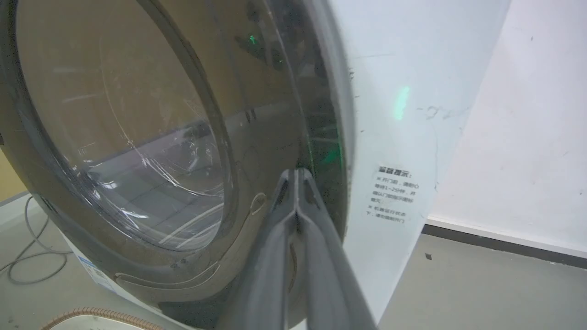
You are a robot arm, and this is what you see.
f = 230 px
(1) Of the spot at (509, 178) and the spot at (453, 90), which has the smaller depth?
Solution: spot at (453, 90)
(2) From the camera's point of view, is the spot at (121, 171) or the spot at (77, 271) farther away?
Solution: spot at (77, 271)
(3) Based on this photo, what's the distance between the spot at (380, 185) and the spot at (453, 90)? [centimetres] Leave out the unit.
Solution: 7.9
